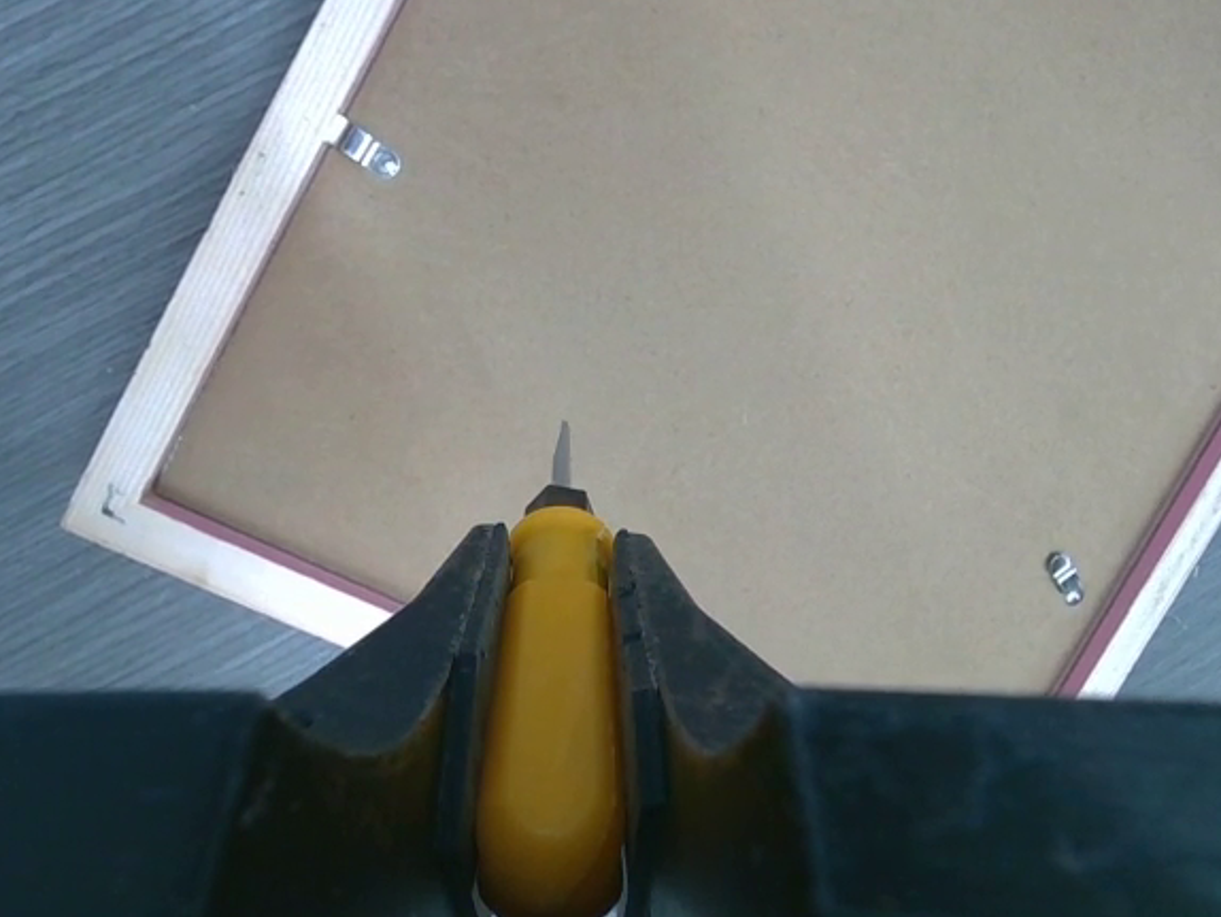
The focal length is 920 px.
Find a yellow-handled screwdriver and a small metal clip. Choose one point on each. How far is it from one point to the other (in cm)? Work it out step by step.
Yellow-handled screwdriver: at (547, 798), depth ~ 8.5 cm
Small metal clip: at (354, 143), depth ~ 24.8 cm
Difference in the image plane ~ 12.6 cm
Depth difference = 24.8 - 8.5 = 16.3 cm
Distance = sqrt(difference in the image plane**2 + depth difference**2) = sqrt(12.6**2 + 16.3**2) = 20.6 cm
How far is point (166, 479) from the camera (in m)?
0.262
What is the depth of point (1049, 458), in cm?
31.5
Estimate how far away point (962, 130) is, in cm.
28.4
